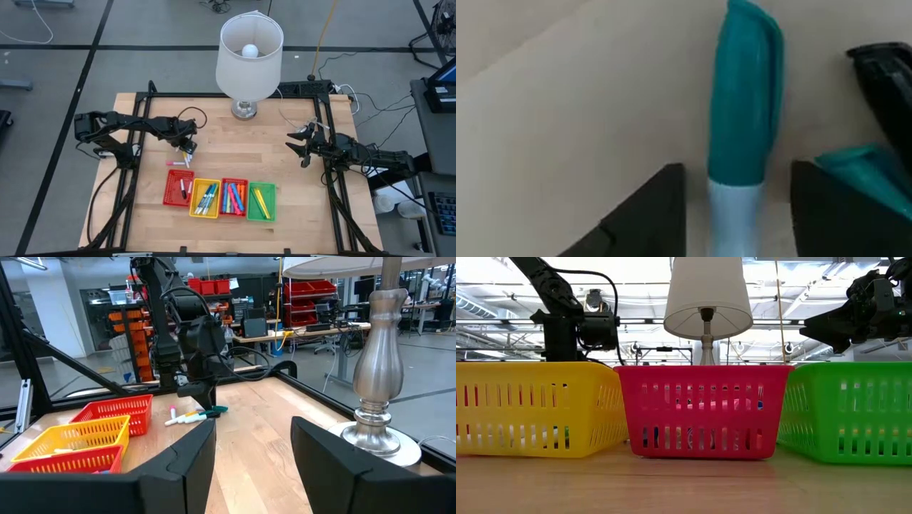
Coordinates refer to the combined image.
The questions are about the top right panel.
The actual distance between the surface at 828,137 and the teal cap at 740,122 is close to 2.3 cm.
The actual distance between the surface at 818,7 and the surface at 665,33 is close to 3.4 cm.
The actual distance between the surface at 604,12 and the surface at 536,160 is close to 3.9 cm.
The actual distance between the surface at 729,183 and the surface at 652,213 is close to 2.7 cm.
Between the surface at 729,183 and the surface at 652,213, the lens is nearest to the surface at 652,213.
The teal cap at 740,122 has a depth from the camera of 9.9 cm.
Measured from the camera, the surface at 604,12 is 10.3 cm away.
